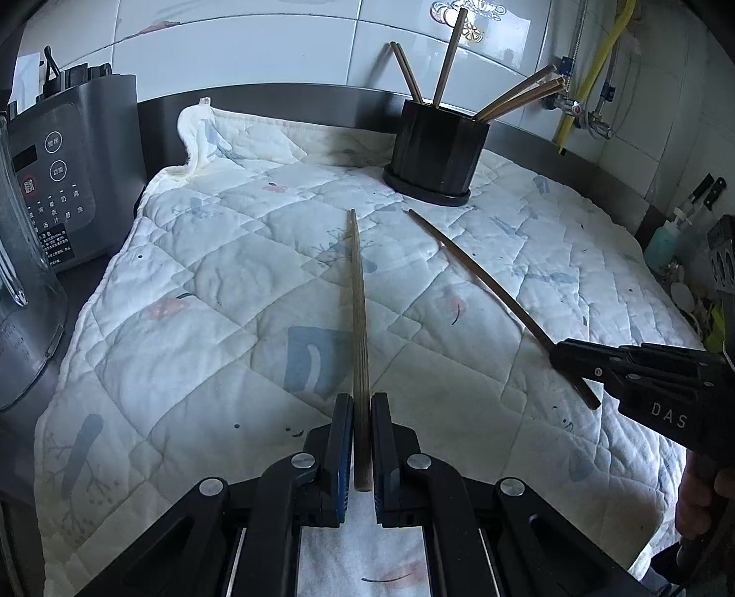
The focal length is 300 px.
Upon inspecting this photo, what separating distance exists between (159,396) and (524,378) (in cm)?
19.9

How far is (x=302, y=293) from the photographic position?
0.596 ft

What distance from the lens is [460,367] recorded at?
160 mm

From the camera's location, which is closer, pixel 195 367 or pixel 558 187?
pixel 195 367

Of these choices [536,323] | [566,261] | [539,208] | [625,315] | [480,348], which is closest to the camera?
[480,348]

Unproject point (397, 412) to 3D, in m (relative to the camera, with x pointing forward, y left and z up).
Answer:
(0.134, -0.014, -0.053)

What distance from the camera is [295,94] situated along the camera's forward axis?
31.2 centimetres

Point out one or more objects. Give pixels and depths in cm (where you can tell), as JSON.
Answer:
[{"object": "soap bottle", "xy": [664, 237]}, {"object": "black utensil holder", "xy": [438, 151], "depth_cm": 29.7}, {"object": "wooden chopstick", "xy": [358, 305], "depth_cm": 17.4}, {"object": "quilted cloth", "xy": [216, 286], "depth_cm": 17.3}]

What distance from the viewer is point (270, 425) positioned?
0.382ft

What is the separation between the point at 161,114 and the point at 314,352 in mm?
358

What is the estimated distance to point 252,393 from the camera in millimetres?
126

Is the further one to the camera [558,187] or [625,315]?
[558,187]

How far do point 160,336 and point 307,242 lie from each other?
0.418 feet

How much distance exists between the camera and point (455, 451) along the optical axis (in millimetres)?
122

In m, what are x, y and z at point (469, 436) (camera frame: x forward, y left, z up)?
(0.128, -0.049, -0.065)

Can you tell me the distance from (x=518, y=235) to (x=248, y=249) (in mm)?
289

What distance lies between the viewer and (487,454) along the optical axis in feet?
0.402

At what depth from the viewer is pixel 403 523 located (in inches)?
2.47
